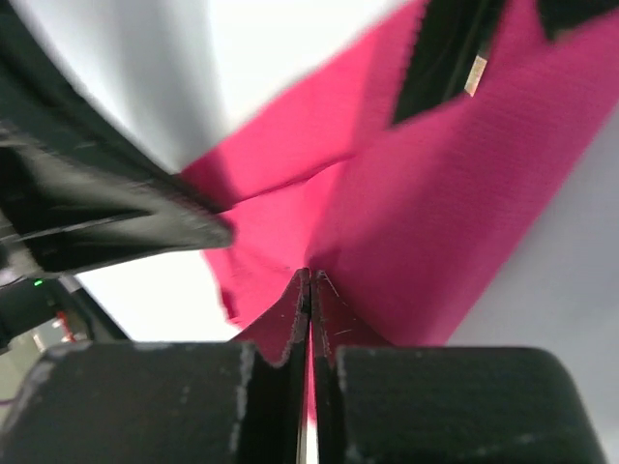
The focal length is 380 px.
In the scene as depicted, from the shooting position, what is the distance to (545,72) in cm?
8.7

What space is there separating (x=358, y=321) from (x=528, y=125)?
0.06 metres

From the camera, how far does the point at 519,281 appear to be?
0.355 feet

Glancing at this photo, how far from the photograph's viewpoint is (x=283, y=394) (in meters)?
0.05

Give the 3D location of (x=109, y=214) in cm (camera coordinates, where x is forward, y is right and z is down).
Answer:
(15.6, -8.5, -0.9)

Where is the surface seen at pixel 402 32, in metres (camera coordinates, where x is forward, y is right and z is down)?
(0.101, 0.024, -0.055)

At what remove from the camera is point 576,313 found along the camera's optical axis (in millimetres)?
101

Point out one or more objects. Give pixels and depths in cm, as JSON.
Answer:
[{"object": "slim dark strip", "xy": [444, 60], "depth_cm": 9.8}]

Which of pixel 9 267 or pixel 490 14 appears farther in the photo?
pixel 9 267

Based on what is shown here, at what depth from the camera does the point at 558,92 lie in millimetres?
87

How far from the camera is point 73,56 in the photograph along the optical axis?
0.23 metres

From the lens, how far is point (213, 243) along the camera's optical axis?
0.17 m

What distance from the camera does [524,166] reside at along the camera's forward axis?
0.10 m

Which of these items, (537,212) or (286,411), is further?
(537,212)

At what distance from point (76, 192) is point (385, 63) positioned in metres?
0.12

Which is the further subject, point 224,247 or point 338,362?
point 224,247

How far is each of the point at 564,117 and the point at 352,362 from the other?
0.09m

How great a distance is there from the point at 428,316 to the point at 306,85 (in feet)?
0.29
